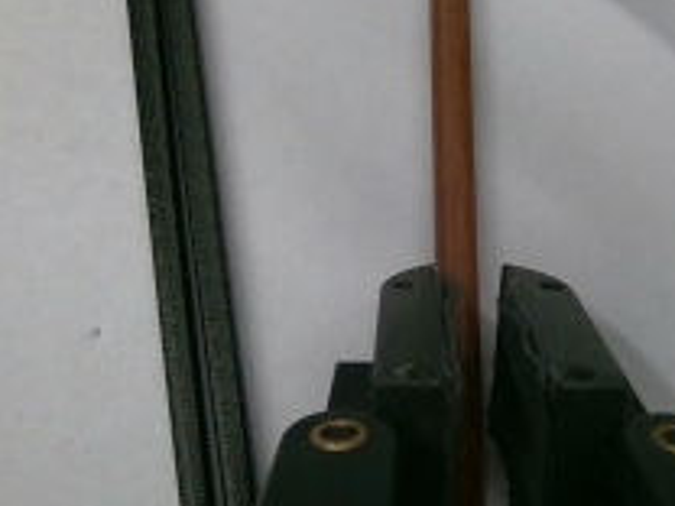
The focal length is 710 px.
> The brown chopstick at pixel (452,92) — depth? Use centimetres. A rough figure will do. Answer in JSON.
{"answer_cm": 12}
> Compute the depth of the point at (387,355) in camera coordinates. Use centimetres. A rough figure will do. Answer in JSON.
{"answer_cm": 8}
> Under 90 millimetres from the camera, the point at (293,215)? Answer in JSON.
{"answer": false}
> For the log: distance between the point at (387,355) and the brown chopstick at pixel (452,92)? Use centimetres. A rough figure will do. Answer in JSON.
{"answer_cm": 6}
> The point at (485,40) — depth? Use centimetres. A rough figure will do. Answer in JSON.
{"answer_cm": 13}
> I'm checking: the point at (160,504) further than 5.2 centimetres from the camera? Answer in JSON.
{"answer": true}
